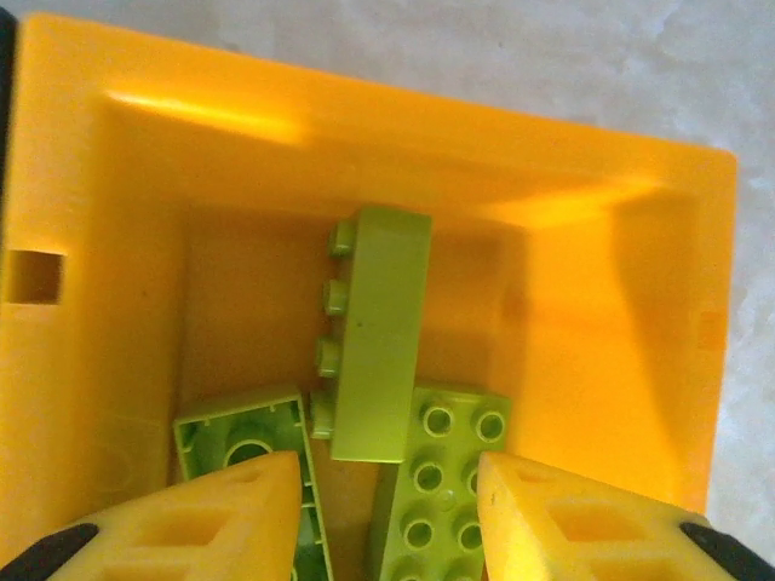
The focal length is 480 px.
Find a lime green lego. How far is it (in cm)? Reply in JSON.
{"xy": [424, 538], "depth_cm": 13.5}
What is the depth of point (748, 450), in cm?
19.2
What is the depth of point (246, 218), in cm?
13.6
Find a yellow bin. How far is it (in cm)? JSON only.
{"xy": [182, 176], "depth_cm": 9.4}
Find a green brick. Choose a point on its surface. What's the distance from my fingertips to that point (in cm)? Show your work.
Where the fingertips would meet: at (390, 475), depth: about 9.3 cm
Green brick: at (367, 357), depth: about 11.9 cm
Forward = object depth - fingertip depth = 11.9 - 9.3 = 2.6 cm
Right of the fingertips: about -0.6 cm
Down from the fingertips: about -2.0 cm
Straight-line distance = sqrt(forward^2 + right^2 + down^2) = sqrt(2.6^2 + (-0.6)^2 + (-2.0)^2) = 3.3 cm
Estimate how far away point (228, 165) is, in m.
0.09
